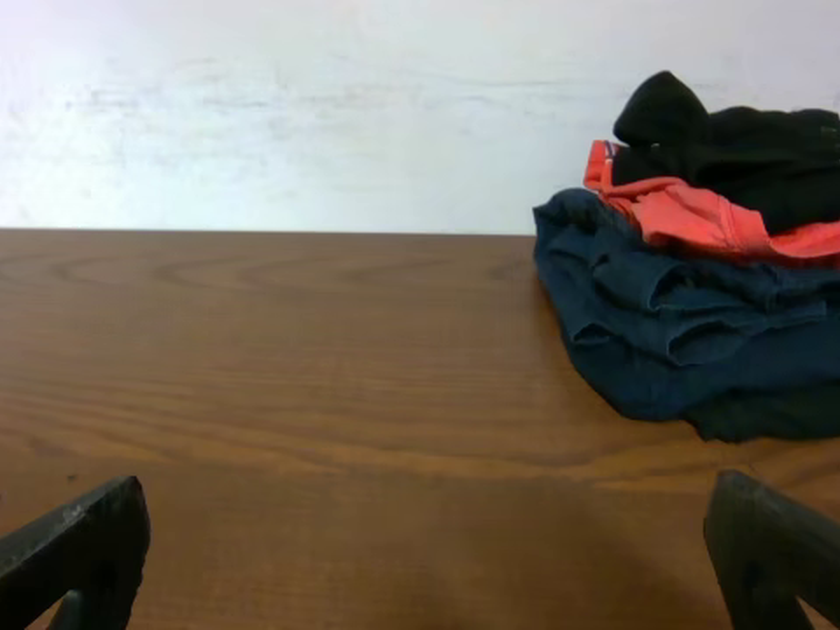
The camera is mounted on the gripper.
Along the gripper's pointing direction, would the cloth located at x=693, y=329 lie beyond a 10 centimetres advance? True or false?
true
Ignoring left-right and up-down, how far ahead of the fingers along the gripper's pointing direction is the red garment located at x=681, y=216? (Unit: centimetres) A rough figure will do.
roughly 28 centimetres
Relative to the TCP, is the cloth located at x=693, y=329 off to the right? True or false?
true
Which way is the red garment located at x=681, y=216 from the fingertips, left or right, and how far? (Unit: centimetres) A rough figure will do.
16 centimetres to the right
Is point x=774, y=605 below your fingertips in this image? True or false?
true
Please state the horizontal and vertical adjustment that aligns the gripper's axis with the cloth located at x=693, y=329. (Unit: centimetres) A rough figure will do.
16 centimetres to the right, 8 centimetres down
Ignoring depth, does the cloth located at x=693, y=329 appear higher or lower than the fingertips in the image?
higher
